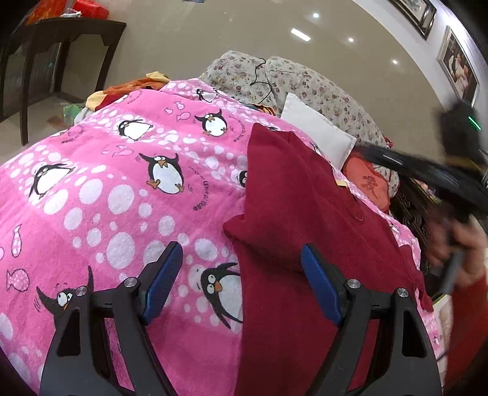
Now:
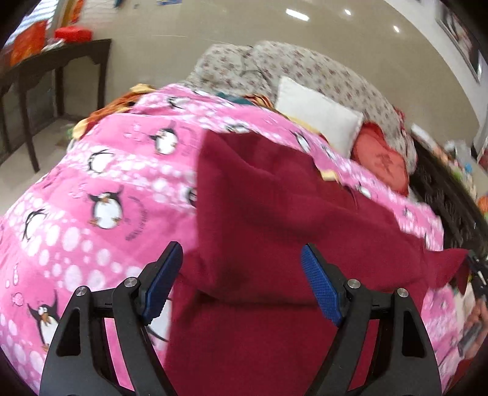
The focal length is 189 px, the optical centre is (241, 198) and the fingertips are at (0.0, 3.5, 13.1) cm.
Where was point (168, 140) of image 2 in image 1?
[218, 125]
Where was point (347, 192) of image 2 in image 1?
[354, 200]
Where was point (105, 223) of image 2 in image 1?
[167, 187]
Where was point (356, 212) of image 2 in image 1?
[360, 219]
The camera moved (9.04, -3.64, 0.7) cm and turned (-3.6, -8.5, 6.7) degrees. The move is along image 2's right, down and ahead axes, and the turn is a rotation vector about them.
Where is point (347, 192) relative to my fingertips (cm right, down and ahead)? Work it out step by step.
In image 1: (354, 200)
Lens distortion: too large to triangulate
Depth by eye ≈ 28.8 cm
Right of the camera ≈ 18.4 cm
Down from the camera ≈ -1.2 cm
Offset = (right, down, depth) - fingertips = (18.4, -1.2, 28.8) - (0.0, 3.5, 13.1) = (18.4, -4.7, 15.7) cm
Would the fingertips close on that exact spot? no
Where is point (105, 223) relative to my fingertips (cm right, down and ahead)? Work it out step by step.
In image 1: (167, 187)
Lens distortion: too large to triangulate
Depth by eye ≈ 14.6 cm
Right of the camera ≈ -13.0 cm
Down from the camera ≈ 2.4 cm
Offset = (right, down, depth) - fingertips = (-13.0, 2.4, 14.6) - (0.0, 3.5, 13.1) = (-13.0, -1.1, 1.5) cm
Would the fingertips close on that exact spot? no
